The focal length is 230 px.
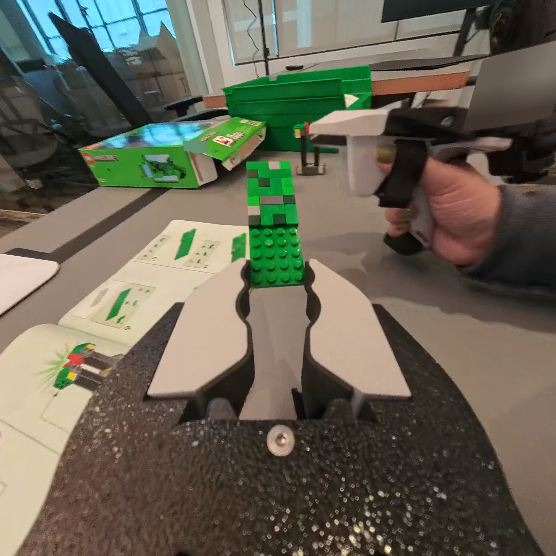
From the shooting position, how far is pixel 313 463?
46 mm

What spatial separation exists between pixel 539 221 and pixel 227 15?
4.76 m

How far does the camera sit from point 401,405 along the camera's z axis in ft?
0.20

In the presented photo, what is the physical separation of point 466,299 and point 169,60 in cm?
463.6

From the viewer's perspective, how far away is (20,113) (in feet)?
7.91

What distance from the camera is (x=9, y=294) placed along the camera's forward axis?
27.6 centimetres

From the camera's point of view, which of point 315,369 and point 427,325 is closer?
point 315,369

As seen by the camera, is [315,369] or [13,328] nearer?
[315,369]

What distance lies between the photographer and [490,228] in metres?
0.17

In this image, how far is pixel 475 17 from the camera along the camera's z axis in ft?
5.92

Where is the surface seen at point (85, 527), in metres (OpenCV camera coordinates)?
(-0.032, 0.041, 0.039)

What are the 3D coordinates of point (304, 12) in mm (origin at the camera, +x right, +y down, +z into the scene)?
(334, -3383, 2977)

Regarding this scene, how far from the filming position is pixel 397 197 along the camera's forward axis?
17.7 centimetres

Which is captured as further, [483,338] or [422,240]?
[422,240]

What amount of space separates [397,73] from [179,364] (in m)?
0.92

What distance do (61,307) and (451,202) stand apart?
0.39 meters

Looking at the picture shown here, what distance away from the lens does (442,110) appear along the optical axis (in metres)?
0.15
